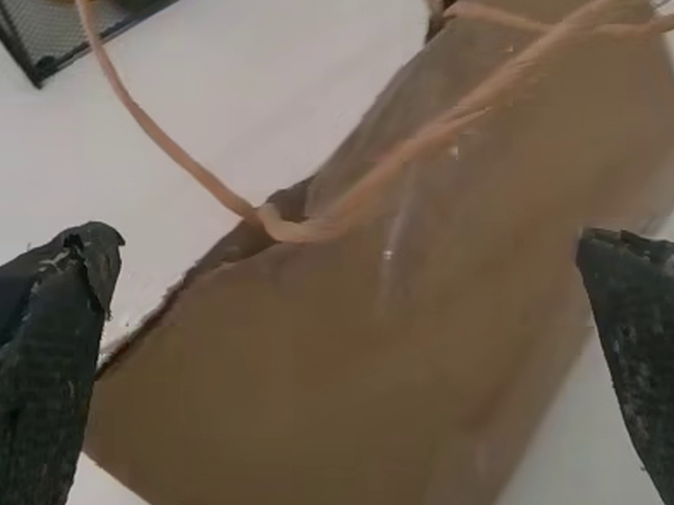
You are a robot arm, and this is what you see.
> Which one's further back, the point at (628, 406) or the point at (35, 109)?
the point at (35, 109)
> For the log: distance between the point at (35, 109) and the point at (667, 469)? A rough figure will do.
roughly 374 millimeters
> Distance of the point at (667, 469) from the lens? A rough figure will do.
roughly 84 millimeters
> Next, the distance between the point at (81, 390) and the point at (79, 433). A rough figure will do.
roughly 5 millimeters
> how much deeper in the frame is the point at (9, 98) than the point at (607, 265)
A rough figure will do.
roughly 283 millimeters
